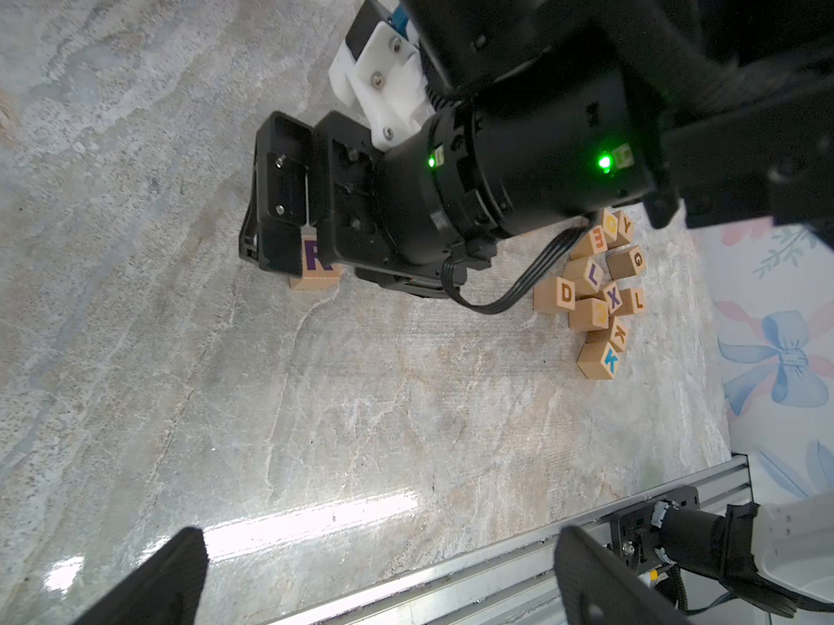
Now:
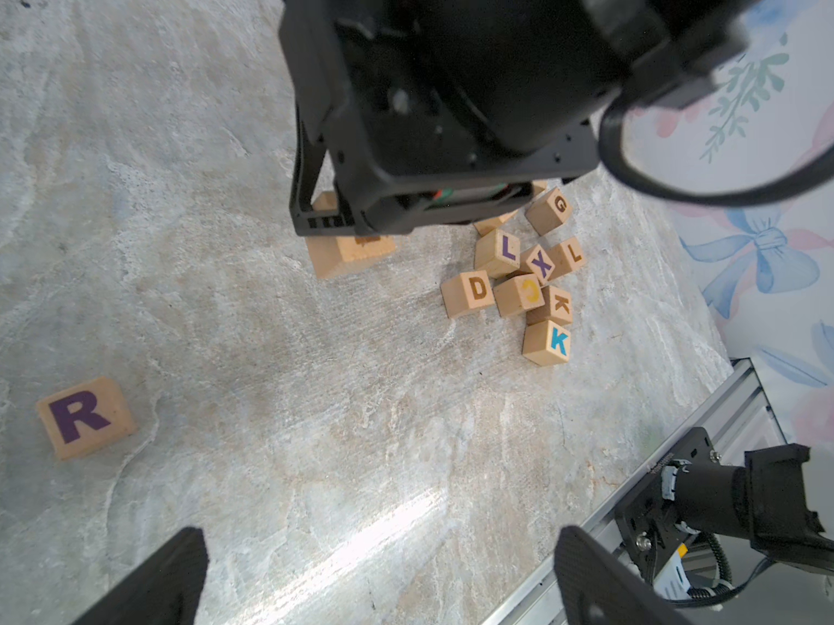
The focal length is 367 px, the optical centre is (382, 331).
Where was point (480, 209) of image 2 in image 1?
moved
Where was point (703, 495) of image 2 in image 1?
[686, 529]
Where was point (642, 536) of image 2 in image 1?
[628, 544]
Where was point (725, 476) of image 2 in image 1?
[708, 521]
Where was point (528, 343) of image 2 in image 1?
[584, 355]
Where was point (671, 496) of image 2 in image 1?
[659, 524]
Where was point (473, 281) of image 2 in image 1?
[564, 287]
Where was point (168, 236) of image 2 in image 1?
hidden
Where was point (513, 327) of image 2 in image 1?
[576, 339]
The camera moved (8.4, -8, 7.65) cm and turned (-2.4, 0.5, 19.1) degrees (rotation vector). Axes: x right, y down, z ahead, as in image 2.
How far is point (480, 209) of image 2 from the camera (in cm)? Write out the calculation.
In image 1: it moved, so can't triangulate
Depth by eye ≈ 12.3 cm
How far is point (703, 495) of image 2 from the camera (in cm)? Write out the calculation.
In image 1: (686, 529)
Lens distortion: small, but non-square pixels can throw off triangulation
Depth by eye ≈ 36.3 cm
